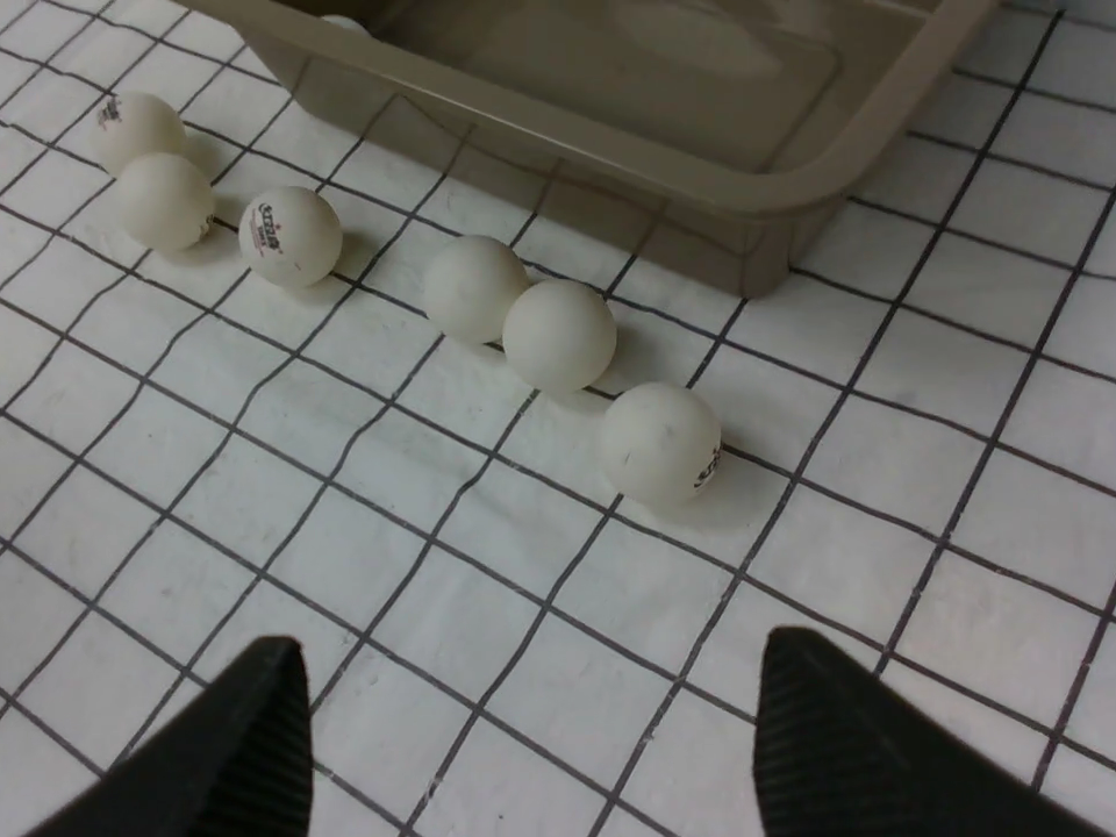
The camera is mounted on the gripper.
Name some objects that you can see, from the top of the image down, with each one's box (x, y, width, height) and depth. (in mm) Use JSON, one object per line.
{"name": "brown plastic tray", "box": [183, 0, 813, 296], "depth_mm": 319}
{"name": "white ping pong ball", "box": [91, 91, 94, 86], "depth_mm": 382}
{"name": "white ping pong ball", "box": [113, 153, 102, 99], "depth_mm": 361}
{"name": "white ping pong ball", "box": [238, 186, 105, 102], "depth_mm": 337}
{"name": "white ping pong ball", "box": [423, 236, 108, 108], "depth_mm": 308}
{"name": "white ping pong ball", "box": [502, 280, 115, 113], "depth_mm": 289}
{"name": "white ping pong ball", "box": [598, 382, 124, 126], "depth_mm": 271}

